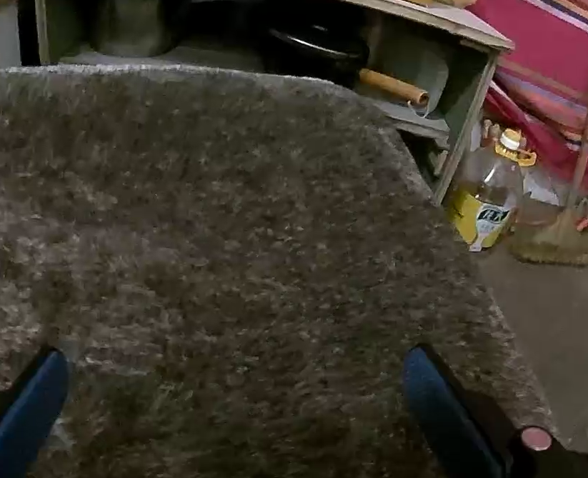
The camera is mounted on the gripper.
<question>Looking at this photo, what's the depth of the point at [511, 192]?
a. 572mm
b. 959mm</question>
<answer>b</answer>
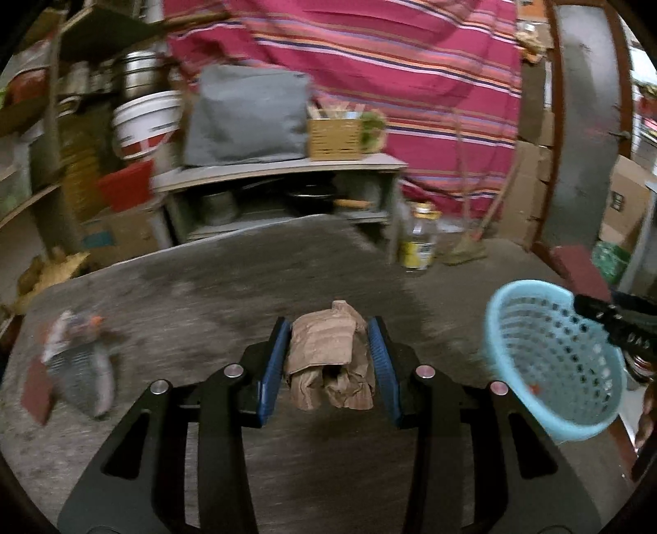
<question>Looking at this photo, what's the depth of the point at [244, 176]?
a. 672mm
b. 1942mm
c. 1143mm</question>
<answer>a</answer>
